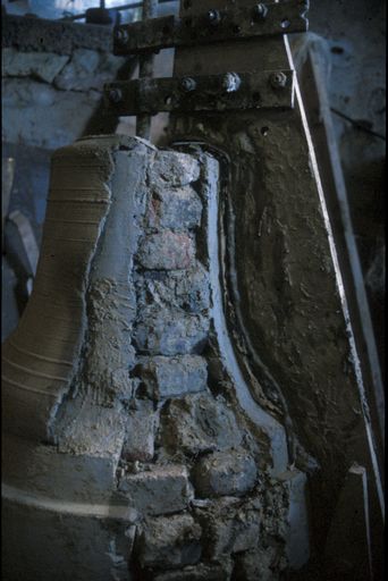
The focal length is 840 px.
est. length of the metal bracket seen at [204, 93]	35 centimeters.
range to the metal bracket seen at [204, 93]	157 centimeters.
